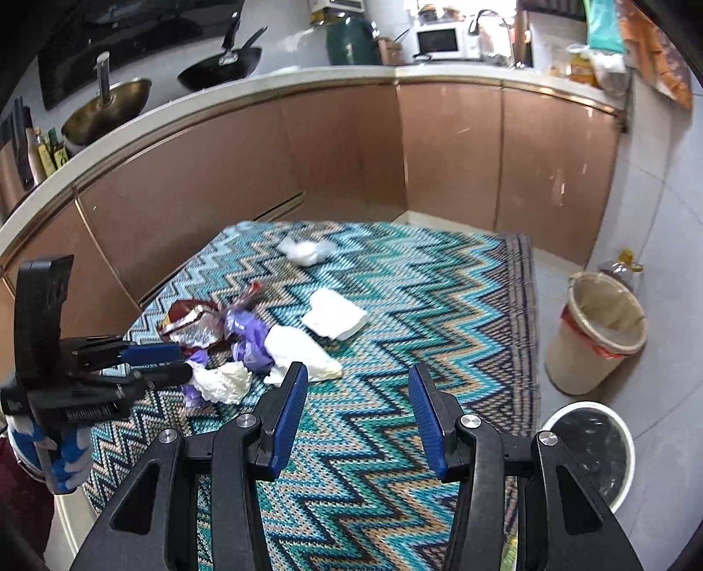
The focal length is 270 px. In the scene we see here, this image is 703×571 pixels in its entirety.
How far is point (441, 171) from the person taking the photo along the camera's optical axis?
40.70 inches

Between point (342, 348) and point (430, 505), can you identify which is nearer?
point (430, 505)

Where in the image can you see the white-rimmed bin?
(587, 452)

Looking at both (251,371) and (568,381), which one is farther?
(568,381)

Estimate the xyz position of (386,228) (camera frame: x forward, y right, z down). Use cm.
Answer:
(41.7, 4.5, -11.1)

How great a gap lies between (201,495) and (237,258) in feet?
1.250

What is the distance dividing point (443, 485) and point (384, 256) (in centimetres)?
29.7

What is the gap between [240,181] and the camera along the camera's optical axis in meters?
0.595

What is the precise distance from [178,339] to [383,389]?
0.264 metres

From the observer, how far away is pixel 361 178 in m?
0.948

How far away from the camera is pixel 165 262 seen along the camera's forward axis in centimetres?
51.6

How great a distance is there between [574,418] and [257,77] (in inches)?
40.21

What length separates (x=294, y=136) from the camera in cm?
65.9

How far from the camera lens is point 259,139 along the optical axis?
58.2cm

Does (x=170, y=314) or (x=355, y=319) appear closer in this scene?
(x=355, y=319)

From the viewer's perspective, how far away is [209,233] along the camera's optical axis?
0.587 metres

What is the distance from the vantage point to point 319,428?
217mm

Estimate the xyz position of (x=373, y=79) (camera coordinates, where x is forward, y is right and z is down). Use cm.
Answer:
(76.1, 5.5, -81.7)
